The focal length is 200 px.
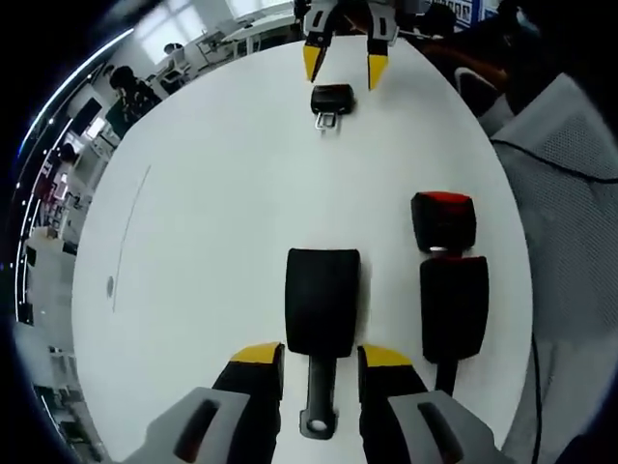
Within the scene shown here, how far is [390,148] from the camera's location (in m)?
0.190

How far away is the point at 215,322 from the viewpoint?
0.172 meters

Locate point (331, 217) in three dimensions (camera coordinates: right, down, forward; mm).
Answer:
(12, -26, 180)

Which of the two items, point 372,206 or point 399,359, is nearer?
point 399,359

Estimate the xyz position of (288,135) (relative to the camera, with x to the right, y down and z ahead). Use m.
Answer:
(-0.036, -0.134, 0.220)

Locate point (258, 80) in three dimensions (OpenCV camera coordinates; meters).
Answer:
(-0.119, -0.330, 0.295)

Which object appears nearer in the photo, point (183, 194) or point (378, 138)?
point (378, 138)

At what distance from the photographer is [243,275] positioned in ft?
0.590

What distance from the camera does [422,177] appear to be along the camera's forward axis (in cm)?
17.4

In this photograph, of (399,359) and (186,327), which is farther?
(186,327)

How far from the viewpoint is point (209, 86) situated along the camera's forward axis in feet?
1.163

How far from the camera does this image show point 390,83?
0.744 ft

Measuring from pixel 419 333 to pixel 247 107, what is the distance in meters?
0.375

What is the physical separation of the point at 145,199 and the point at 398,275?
1.308 feet

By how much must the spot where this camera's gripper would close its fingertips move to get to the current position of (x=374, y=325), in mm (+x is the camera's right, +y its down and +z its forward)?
(40, 3, 32)

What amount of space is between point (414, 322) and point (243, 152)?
0.262 metres

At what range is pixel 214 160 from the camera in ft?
0.773

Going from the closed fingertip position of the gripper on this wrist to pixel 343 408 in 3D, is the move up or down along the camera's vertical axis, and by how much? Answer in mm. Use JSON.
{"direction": "down", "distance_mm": 76}

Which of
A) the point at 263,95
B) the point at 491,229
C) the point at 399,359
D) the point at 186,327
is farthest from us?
the point at 263,95

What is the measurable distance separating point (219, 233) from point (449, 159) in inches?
10.25

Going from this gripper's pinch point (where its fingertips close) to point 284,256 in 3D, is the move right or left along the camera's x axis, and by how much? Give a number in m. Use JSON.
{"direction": "left", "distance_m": 0.033}

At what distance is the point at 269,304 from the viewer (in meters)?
0.168

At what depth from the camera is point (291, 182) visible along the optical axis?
0.199 meters

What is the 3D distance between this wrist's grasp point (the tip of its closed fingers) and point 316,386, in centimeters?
5.0

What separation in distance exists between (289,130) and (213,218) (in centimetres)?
13.9

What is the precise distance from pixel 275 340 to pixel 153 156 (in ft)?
1.466

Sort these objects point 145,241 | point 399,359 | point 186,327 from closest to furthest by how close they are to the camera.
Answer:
point 399,359
point 186,327
point 145,241
